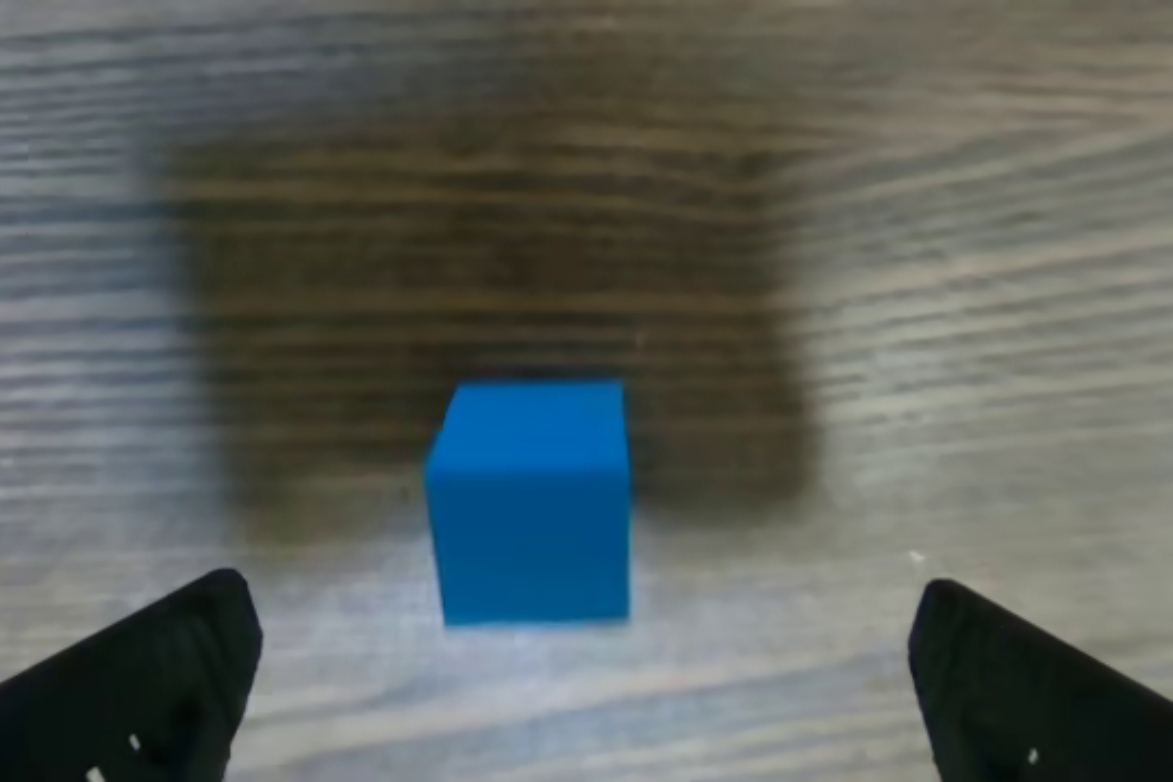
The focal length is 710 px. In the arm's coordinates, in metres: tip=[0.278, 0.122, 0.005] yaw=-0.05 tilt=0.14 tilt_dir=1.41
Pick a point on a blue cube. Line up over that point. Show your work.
Blue cube: at (528, 481)
Spot straight below the gripper: (583, 616)
Error right in the picture ~ -0.007 m
Error up in the picture ~ 0.023 m
Picture right, in the arm's axes = (cos(yaw), sin(yaw)) = (cos(-0.05), sin(-0.05)) = (0.999, -0.050)
Picture up, in the arm's axes = (-sin(yaw), cos(yaw)) = (0.050, 0.999)
Move = error right * picture right + error up * picture up = -0.007 * (0.999, -0.050) + 0.023 * (0.050, 0.999) = (-0.006, 0.023) m
Goal = tip + move = (0.278, 0.122) + (-0.006, 0.023) = (0.272, 0.145) m
Distance to move = sqrt((-0.006)**2 + 0.023**2) = 0.024 m
Already lined up (within 0.02 m)? 0.024 >= 0.02, so no
